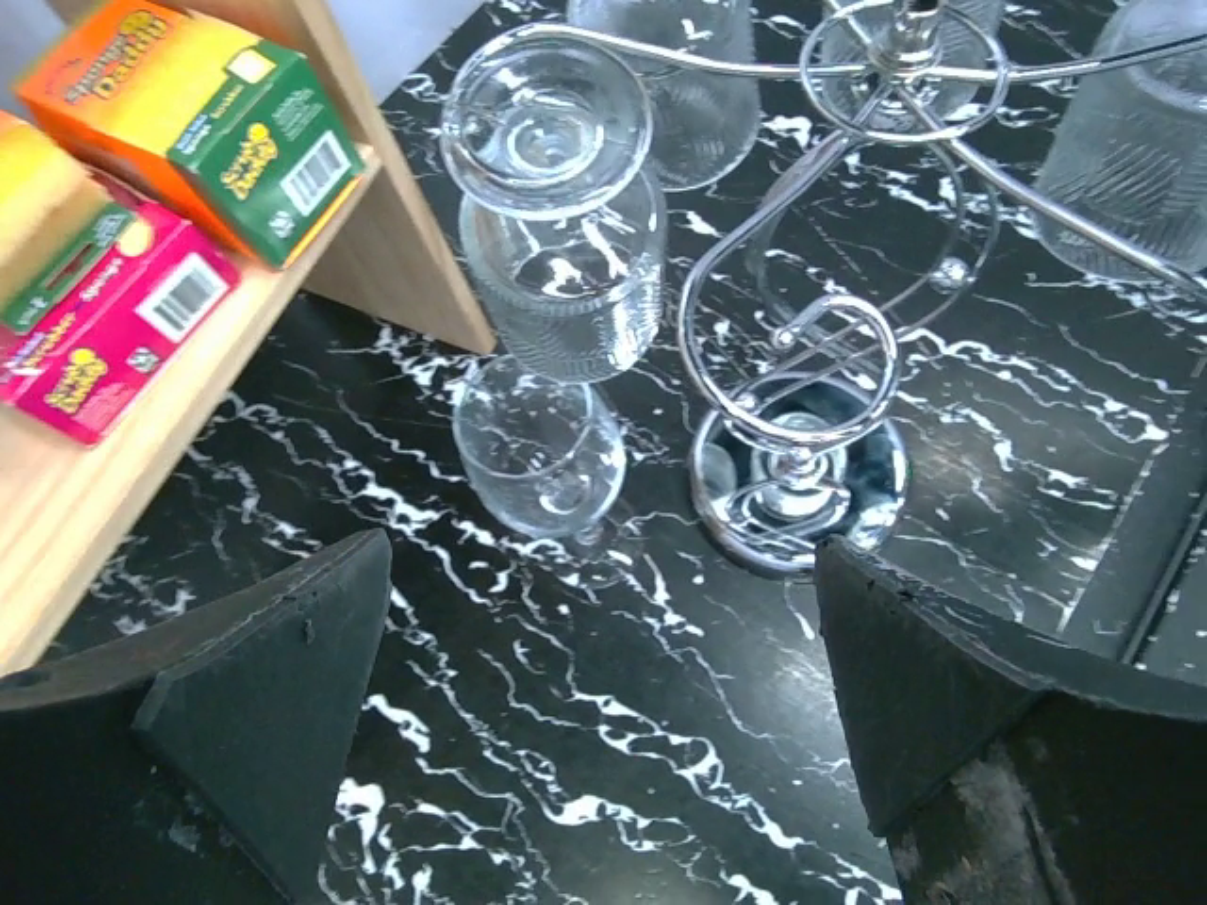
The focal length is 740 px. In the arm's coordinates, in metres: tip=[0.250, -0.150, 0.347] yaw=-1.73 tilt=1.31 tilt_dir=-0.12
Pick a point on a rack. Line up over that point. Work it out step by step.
Rack: pixel (72, 498)
Going straight down, the gripper lands at: (680, 723)
Gap right in the image ≈ -0.252 m
Gap up in the image ≈ 0.072 m
Image right, in the arm's axes = (cos(yaw), sin(yaw)) = (cos(-1.73), sin(-1.73)) = (-0.159, -0.987)
Image up, in the arm's axes = (-sin(yaw), cos(yaw)) = (0.987, -0.159)
Move = gap right × image right + gap up × image up = -0.252 × (-0.159, -0.987) + 0.072 × (0.987, -0.159) = (0.111, 0.237) m
New position = tip + move = (0.250, -0.150) + (0.111, 0.237) = (0.361, 0.087) m
Distance to move = √(0.111² + 0.237²) = 0.262 m
Lined up to begin with (within 0.02 m)? 0.262 ≥ 0.02, so no
